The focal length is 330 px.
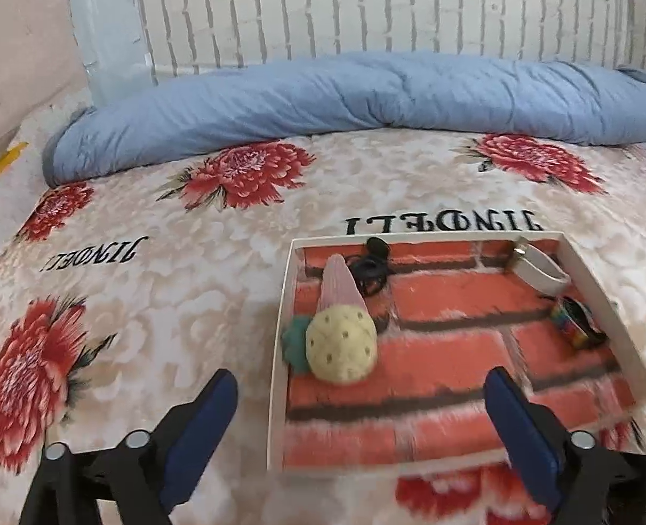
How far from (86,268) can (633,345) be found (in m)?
0.713

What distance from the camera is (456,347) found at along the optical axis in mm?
269

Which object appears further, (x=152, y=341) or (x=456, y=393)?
(x=152, y=341)

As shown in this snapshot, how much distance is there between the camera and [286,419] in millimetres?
238

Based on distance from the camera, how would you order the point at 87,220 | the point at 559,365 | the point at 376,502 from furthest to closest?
the point at 87,220 > the point at 559,365 > the point at 376,502

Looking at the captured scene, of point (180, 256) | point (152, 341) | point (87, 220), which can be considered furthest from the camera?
point (87, 220)

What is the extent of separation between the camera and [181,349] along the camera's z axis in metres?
0.301

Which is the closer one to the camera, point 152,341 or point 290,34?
point 152,341

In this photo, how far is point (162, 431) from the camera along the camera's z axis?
0.244ft

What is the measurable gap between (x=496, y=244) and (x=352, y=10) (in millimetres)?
920

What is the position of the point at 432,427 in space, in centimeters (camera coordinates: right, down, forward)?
(8.1, 12.5, 21.7)

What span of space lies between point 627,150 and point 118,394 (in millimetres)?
1181

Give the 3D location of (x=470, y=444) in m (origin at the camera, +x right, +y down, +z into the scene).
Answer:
(0.108, 0.136, 0.201)

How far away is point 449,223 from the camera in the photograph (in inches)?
15.83

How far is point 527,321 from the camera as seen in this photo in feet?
0.909

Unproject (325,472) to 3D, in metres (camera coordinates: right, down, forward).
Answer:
(-0.002, 0.133, 0.180)

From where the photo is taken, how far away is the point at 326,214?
1.470 ft

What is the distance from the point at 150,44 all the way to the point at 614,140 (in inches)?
58.08

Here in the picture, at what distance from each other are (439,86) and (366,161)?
284 mm

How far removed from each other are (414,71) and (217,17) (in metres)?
0.691

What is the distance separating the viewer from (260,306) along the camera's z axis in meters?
0.332

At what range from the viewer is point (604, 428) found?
0.180m

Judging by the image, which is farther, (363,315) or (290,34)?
(290,34)
